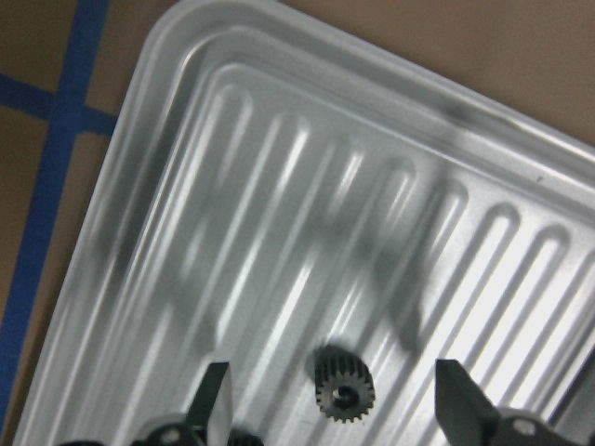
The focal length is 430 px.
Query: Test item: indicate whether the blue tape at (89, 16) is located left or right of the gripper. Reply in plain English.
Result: The blue tape at (89, 16) lies to the gripper's left.
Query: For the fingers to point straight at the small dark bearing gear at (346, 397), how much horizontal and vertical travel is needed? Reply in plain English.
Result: Centering the claw on the small dark bearing gear at (346, 397) means moving it 0.5 cm right and 0.6 cm down.
